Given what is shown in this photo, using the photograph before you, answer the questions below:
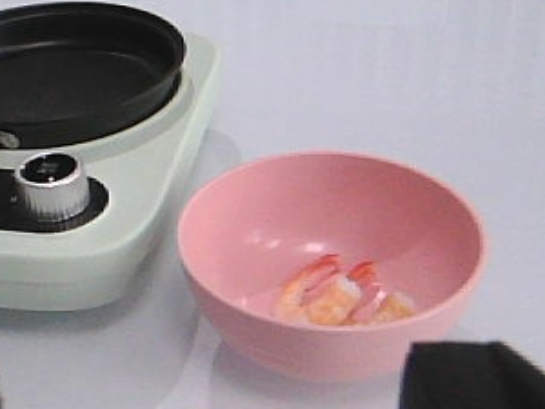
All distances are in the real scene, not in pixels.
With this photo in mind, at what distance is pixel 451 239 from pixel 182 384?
5.42 inches

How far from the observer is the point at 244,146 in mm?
578

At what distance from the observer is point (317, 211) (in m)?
0.45

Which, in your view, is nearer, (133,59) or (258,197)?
(258,197)

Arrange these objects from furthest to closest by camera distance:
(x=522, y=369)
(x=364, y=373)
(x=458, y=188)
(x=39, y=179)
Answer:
1. (x=458, y=188)
2. (x=39, y=179)
3. (x=364, y=373)
4. (x=522, y=369)

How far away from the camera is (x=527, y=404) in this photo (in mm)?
97

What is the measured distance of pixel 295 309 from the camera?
0.42m

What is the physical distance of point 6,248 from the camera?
383 mm

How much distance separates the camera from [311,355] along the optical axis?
1.158 feet

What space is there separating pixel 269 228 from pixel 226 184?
0.105ft

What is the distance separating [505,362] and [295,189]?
0.34 meters

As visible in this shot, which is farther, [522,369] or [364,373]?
[364,373]

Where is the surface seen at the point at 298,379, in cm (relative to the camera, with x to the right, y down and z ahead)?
(1.1, 7.8, 40.6)

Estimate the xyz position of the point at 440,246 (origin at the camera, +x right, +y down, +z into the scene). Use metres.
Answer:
(0.076, 0.019, 0.423)

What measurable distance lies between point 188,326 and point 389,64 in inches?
12.79

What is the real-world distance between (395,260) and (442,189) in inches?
1.62

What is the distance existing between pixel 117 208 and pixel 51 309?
0.06 metres

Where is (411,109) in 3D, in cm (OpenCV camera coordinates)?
(9.4, -6.4, 61.9)

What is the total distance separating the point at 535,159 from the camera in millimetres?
566

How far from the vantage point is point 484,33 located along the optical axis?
2.387 feet

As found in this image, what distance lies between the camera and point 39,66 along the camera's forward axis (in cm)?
54.6

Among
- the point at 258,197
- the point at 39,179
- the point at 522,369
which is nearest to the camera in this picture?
the point at 522,369

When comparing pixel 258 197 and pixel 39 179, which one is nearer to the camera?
pixel 39 179
